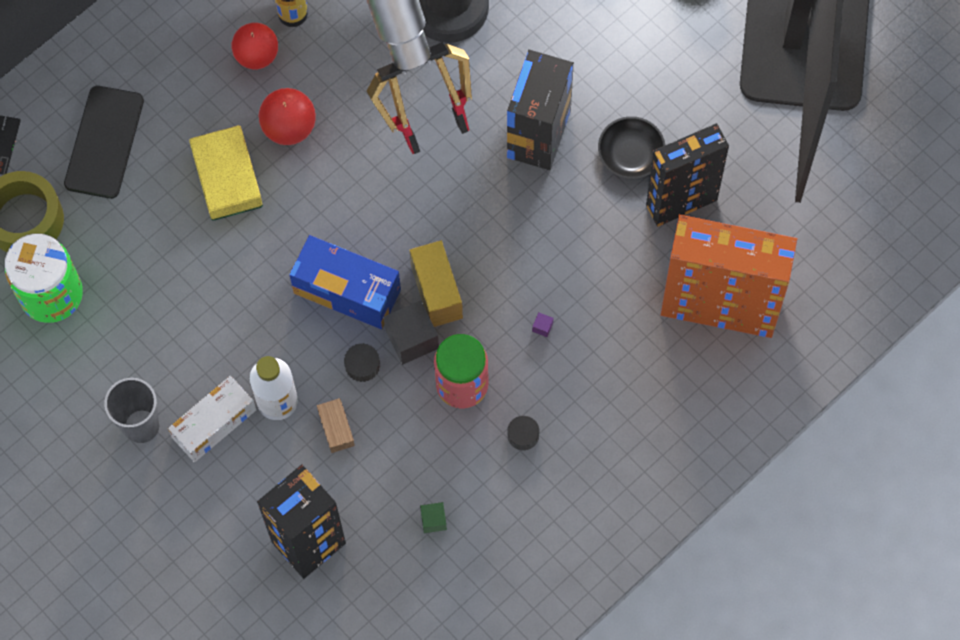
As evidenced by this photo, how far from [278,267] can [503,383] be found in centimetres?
34.8

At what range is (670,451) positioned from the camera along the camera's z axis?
10.784 ft

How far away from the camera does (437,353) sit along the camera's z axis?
126.47 inches

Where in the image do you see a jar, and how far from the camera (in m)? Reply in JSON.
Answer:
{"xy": [461, 371], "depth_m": 3.204}

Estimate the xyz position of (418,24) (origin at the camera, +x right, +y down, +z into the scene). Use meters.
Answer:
(-0.075, -0.358, 3.013)

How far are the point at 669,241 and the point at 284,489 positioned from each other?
674 millimetres

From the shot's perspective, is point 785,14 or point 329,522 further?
point 785,14

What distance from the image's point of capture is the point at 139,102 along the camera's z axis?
3.453m

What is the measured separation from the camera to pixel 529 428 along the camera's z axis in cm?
327.8

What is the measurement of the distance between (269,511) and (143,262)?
49.9 cm

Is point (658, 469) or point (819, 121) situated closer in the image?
point (819, 121)

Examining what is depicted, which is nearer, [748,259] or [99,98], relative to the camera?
[748,259]

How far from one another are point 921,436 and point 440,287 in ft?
3.561

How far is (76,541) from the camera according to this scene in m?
3.254

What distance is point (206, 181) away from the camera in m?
3.381

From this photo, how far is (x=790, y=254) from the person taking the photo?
3.143 meters

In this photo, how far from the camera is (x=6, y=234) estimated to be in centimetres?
334.7

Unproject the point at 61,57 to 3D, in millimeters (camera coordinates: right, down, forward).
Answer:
(-587, -368, 3486)
